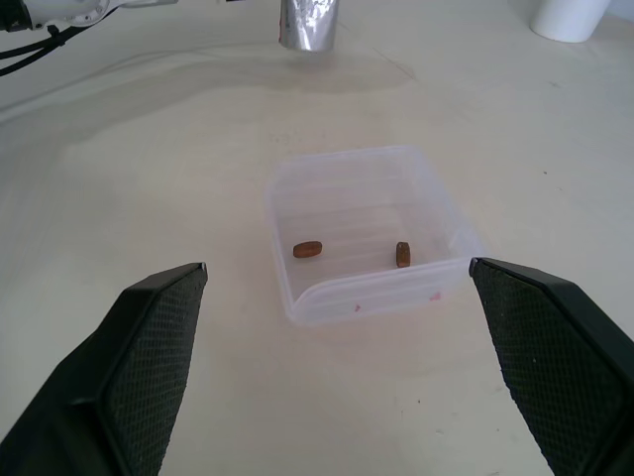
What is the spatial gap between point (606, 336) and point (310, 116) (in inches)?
12.82

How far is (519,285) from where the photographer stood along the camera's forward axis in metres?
0.080

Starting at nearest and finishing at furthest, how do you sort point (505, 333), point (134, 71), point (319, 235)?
point (505, 333), point (319, 235), point (134, 71)

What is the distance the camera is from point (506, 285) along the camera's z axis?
8.6 centimetres

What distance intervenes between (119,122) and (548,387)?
37.0cm

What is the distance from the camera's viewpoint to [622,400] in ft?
0.183

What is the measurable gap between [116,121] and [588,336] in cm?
37.6

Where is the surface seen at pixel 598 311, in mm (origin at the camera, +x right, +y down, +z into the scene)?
(51, 14, 67)

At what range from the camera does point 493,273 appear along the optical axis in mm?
92

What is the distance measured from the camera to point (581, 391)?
63mm

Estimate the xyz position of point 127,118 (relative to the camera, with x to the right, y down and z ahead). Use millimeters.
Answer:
(-163, -103, 350)

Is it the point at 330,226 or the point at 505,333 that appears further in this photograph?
the point at 330,226

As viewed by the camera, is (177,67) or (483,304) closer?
(483,304)

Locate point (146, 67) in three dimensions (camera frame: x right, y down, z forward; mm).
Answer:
(-169, -172, 404)

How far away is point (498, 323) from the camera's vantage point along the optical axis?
8.9 centimetres

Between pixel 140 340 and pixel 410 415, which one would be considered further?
pixel 410 415

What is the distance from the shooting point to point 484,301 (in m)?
0.096

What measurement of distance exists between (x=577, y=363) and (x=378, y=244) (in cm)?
19.5

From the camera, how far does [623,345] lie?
0.061 meters

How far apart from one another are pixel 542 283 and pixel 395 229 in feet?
0.635

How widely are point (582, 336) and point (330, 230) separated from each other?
20.5cm

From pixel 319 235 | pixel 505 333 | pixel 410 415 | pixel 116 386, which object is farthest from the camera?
pixel 319 235

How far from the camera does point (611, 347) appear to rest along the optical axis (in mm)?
60
